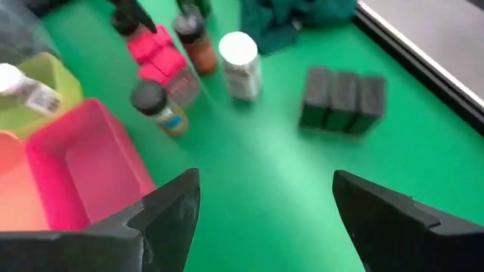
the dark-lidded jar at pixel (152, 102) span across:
35 mm.
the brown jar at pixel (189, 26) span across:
40 mm.
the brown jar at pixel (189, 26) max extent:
106 mm.
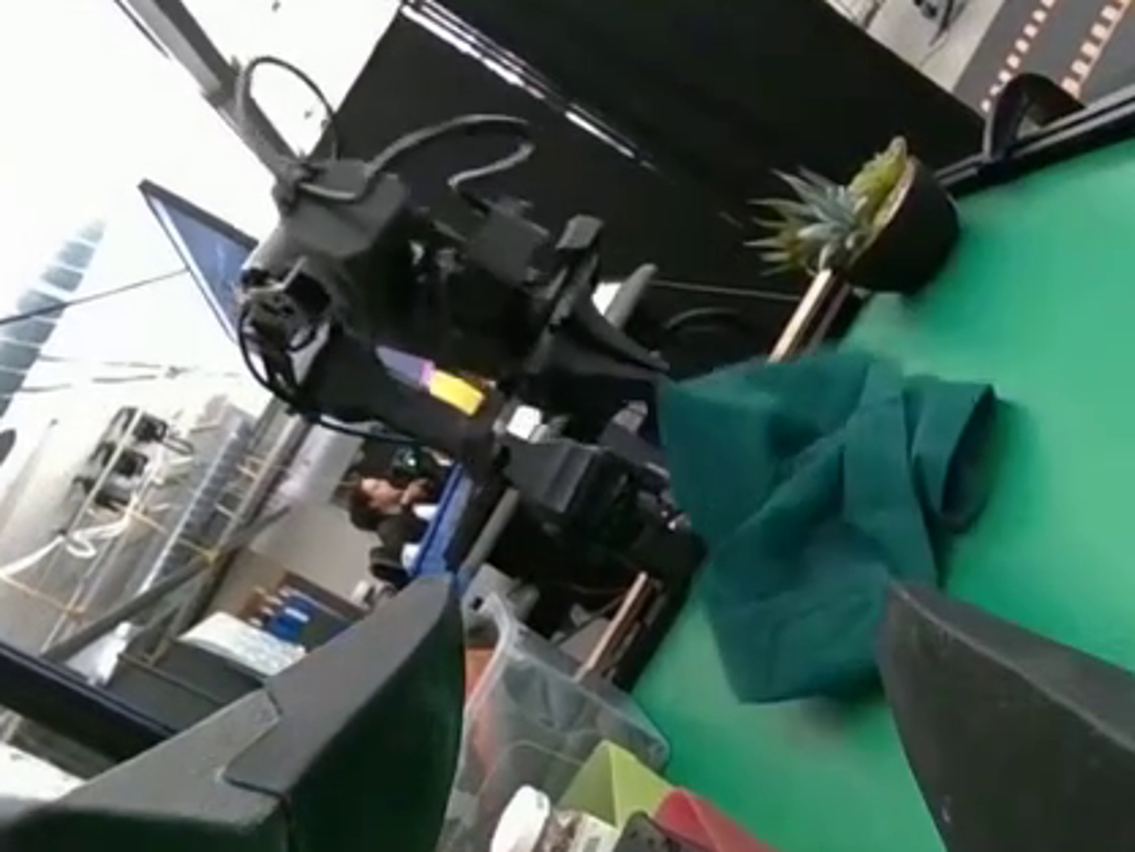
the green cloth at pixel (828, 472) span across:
160 mm.
